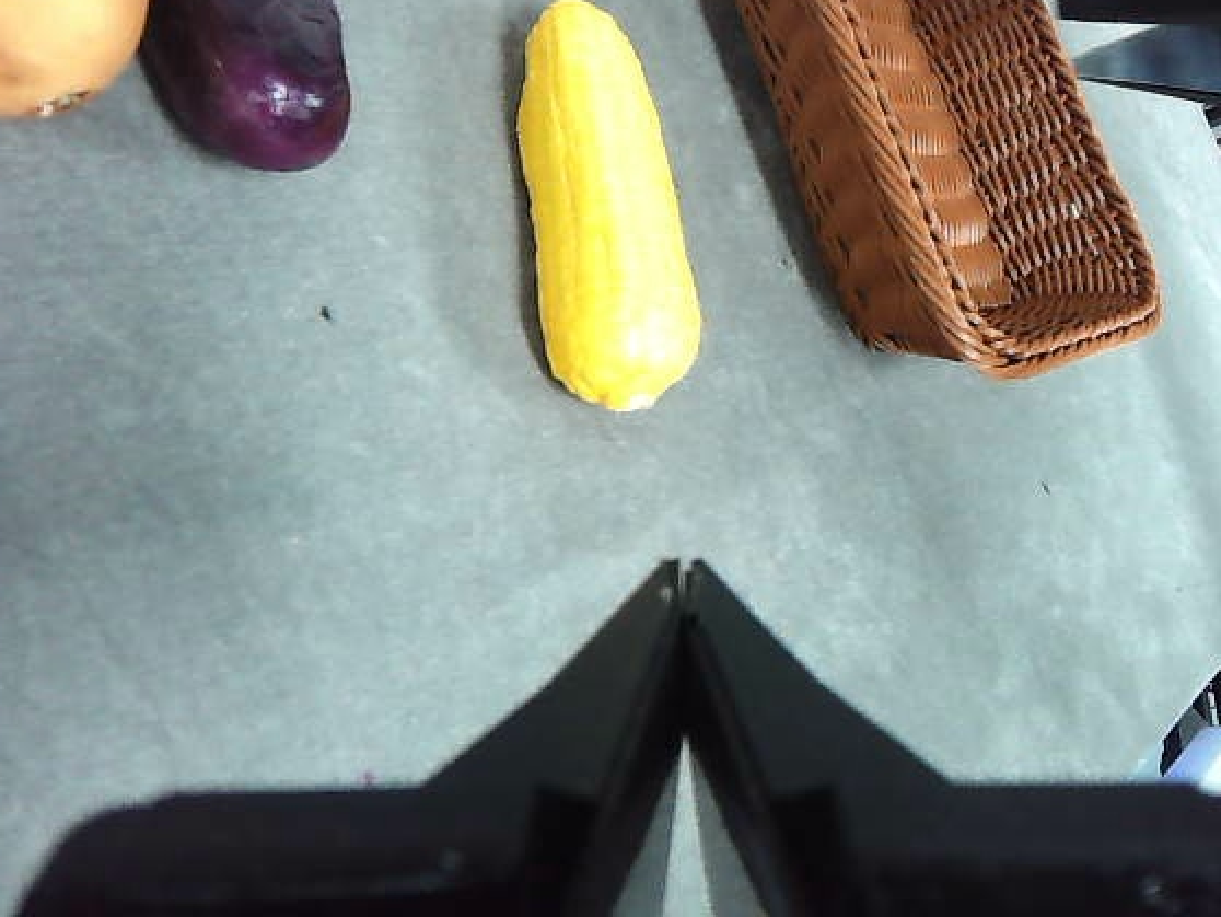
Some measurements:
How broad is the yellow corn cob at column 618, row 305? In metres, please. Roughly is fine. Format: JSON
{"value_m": 0.04}
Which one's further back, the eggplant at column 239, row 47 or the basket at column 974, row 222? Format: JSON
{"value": "basket"}
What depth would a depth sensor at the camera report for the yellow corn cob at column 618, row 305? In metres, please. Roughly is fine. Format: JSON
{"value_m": 0.27}
